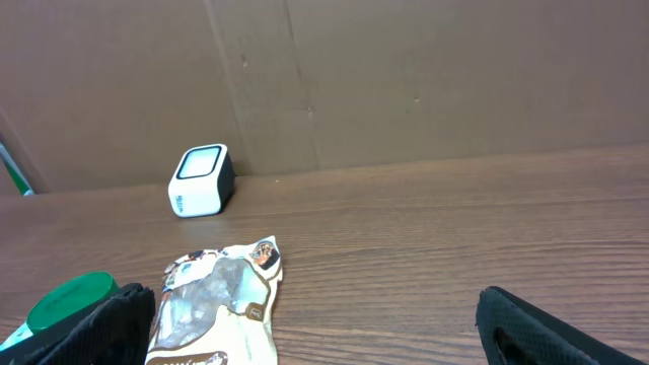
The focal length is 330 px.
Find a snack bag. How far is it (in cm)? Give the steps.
Location: (219, 289)
Edges: (161, 300), (273, 300)
Size in pixels = 273 − 161 = 112 px
Physical size ≈ 12.5 cm
Distance from the camera = focal length × physical size ÷ size in pixels = 330 × 12.5 ÷ 112 = 36.8 cm
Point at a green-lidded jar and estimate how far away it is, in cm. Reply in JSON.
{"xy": [91, 287], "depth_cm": 29.4}
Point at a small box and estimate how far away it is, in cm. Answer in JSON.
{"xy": [201, 184], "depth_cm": 54.6}
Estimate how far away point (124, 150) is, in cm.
76.5
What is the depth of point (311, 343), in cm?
29.9
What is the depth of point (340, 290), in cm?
35.3
